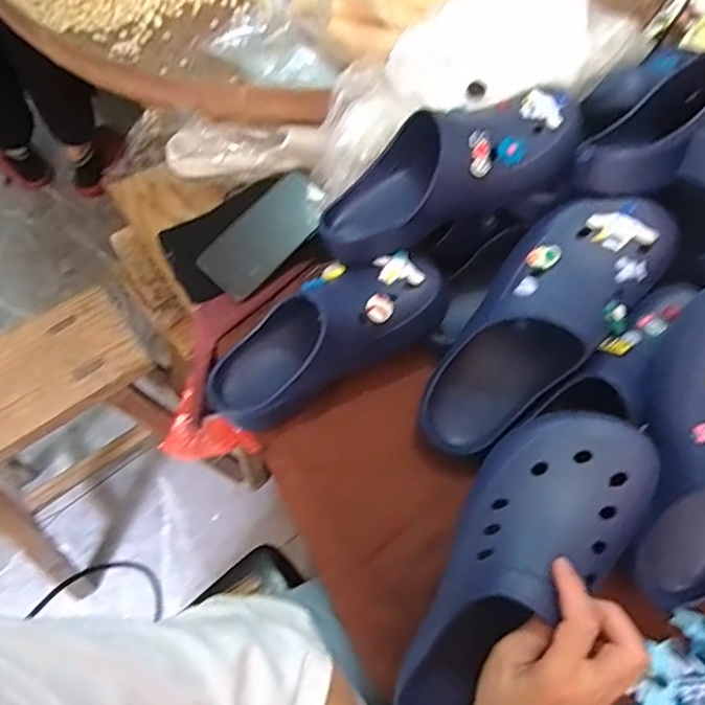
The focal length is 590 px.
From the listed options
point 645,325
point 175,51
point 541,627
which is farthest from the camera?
point 175,51

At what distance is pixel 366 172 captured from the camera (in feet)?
2.144

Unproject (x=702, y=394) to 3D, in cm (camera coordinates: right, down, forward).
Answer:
(27.4, 3.3, 46.0)

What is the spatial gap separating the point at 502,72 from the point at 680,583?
1.794ft

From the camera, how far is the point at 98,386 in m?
0.808

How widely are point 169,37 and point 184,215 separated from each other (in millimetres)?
313

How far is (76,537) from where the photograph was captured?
124.4 centimetres

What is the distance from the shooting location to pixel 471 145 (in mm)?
565

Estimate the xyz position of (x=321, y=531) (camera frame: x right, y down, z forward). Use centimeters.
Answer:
(-3.1, 18.3, 59.8)

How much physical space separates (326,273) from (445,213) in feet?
0.448

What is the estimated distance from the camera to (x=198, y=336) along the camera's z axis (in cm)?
67.6

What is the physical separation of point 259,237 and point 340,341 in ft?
0.667

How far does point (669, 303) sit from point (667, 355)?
7.8cm

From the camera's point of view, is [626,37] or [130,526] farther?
[130,526]

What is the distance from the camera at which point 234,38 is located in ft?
2.884

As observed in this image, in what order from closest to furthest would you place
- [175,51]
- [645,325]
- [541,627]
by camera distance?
[541,627], [645,325], [175,51]

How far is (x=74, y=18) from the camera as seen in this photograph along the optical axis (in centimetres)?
90.1

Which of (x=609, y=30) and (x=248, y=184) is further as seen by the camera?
(x=248, y=184)

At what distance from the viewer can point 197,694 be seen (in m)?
0.280

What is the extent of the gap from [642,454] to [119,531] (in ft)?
3.649

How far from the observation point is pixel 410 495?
0.596 metres

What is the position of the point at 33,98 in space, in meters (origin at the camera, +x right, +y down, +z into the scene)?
(-0.849, -0.676, 1.565)

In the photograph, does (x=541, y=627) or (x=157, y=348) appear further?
(x=157, y=348)
